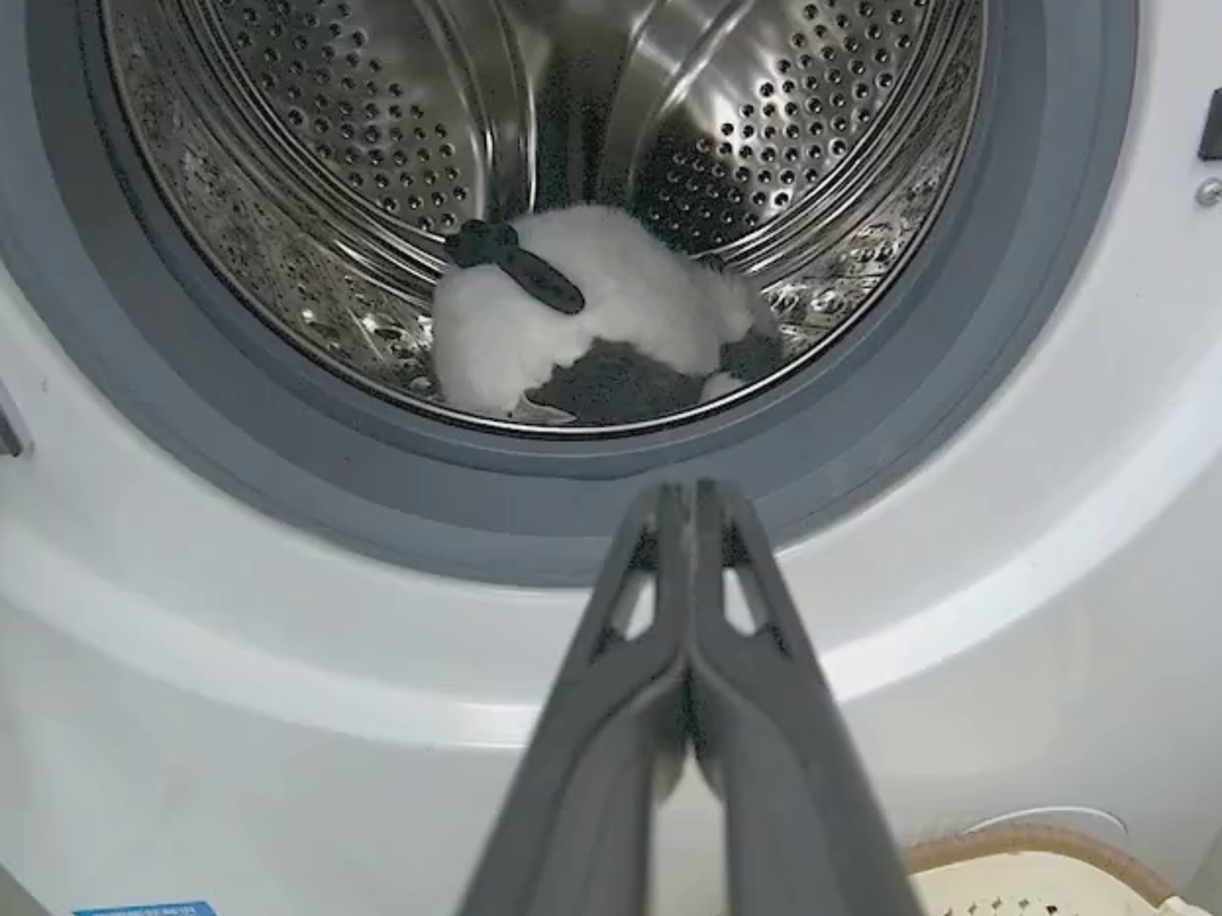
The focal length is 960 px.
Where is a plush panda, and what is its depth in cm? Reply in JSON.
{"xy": [595, 330], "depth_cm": 45.3}
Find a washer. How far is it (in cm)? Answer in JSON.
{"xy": [1126, 267], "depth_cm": 31.5}
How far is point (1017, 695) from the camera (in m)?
0.417
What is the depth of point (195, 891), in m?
0.466
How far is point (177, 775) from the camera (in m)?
0.409
